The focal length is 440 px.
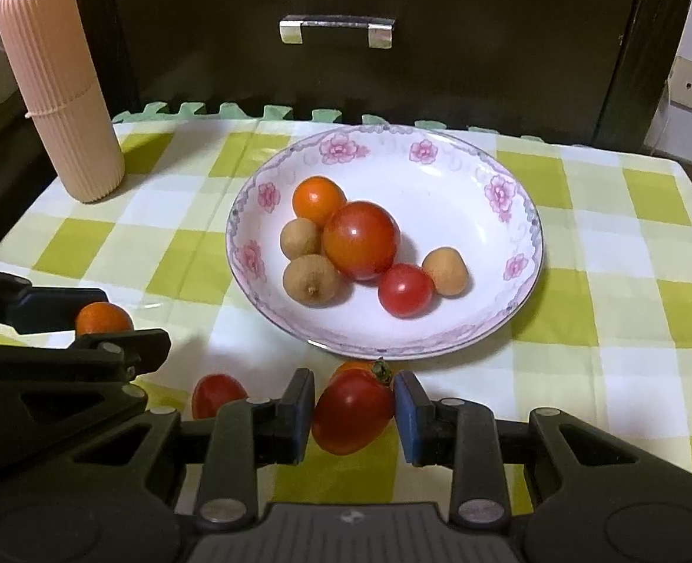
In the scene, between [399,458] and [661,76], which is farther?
[661,76]

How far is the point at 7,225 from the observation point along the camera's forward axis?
0.999 ft

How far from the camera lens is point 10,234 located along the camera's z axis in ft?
0.969

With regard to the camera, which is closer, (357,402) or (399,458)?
(357,402)

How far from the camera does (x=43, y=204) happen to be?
31.9cm

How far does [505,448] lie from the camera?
0.089 metres

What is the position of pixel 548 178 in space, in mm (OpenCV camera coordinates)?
(157, -80, 309)

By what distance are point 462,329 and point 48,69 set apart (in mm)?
304

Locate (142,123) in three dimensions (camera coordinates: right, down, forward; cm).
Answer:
(-20.3, -15.6, 38.3)

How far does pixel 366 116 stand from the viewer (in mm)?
368

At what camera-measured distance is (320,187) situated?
0.262 metres

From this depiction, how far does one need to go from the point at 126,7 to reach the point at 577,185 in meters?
0.437

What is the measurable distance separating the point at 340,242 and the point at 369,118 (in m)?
0.183

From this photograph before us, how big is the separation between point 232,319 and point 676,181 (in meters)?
0.374

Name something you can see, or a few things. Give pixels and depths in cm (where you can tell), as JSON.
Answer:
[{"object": "oblong red tomato", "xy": [351, 418], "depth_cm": 13.5}, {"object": "floral plate", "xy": [435, 206], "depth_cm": 28.9}, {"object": "orange", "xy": [103, 320], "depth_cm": 15.7}, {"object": "small red tomato", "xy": [218, 394]}, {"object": "handle", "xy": [335, 32], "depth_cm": 30.1}]

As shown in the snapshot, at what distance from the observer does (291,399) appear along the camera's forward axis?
11.4 centimetres

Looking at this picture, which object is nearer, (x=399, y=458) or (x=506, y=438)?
(x=506, y=438)

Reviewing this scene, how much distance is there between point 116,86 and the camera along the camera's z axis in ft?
1.290
